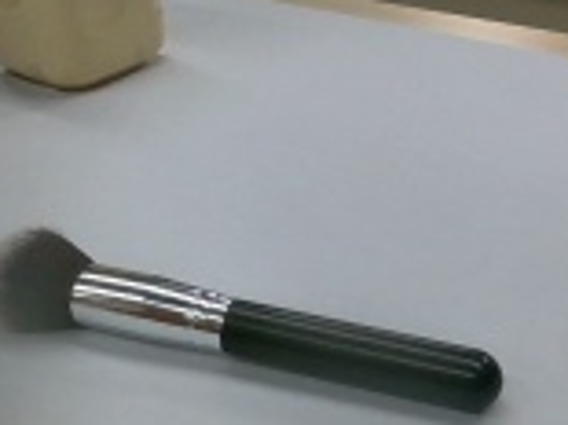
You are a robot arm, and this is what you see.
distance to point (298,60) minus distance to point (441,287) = 7.6 inches
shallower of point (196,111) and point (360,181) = point (360,181)
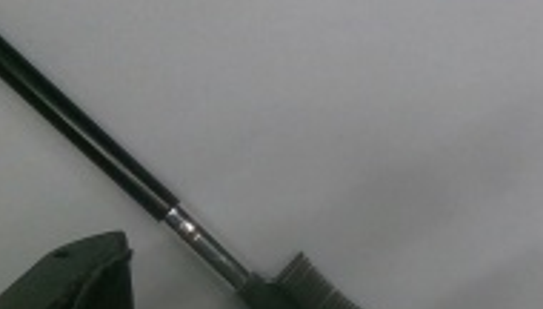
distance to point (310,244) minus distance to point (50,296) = 2.1 inches
